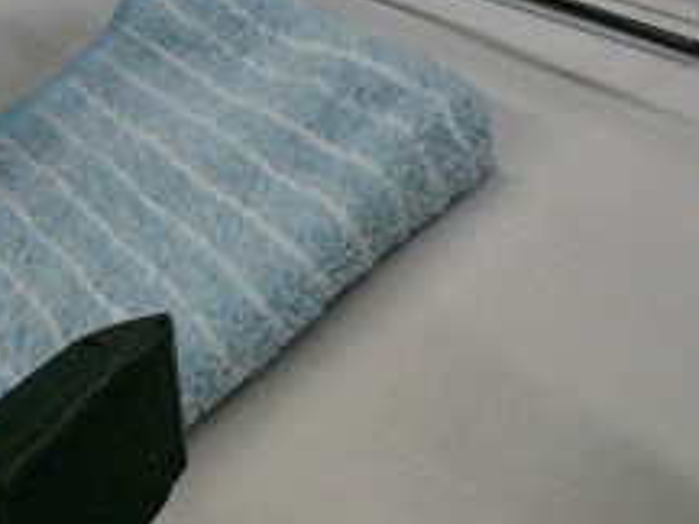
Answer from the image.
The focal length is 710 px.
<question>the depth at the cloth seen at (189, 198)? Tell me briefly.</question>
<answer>Close to 0.197 metres.</answer>
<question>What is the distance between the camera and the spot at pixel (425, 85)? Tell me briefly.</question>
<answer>I'd estimate 0.188 metres.</answer>
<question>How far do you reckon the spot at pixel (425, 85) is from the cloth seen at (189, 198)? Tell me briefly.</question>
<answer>Approximately 0.070 metres.</answer>
